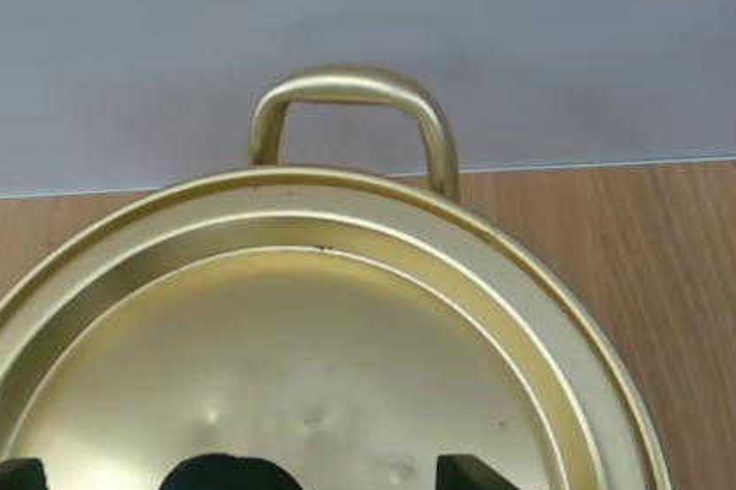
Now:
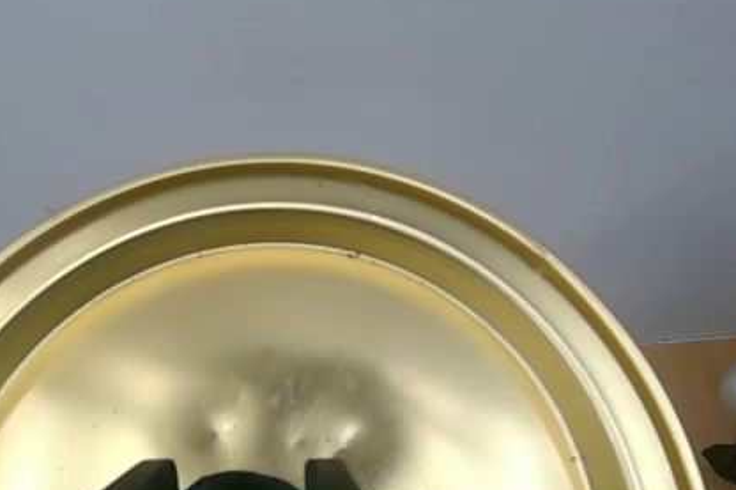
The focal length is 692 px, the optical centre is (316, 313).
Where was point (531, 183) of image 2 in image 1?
out of view
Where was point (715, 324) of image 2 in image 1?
out of view
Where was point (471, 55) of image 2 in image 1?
out of view
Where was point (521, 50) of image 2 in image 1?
out of view
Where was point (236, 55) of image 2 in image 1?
out of view
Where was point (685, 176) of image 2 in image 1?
out of view
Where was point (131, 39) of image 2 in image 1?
out of view
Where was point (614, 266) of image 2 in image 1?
out of view
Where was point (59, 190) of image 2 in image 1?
out of view
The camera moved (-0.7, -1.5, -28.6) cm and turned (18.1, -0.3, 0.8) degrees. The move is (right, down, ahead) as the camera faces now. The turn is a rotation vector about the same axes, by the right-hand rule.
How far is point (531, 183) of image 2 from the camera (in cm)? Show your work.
Same point in image 1: out of view, so can't triangulate
Depth by eye ≈ 38.6 cm
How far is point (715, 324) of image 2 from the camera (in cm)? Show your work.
Same point in image 1: out of view, so can't triangulate
Depth by eye ≈ 48.7 cm
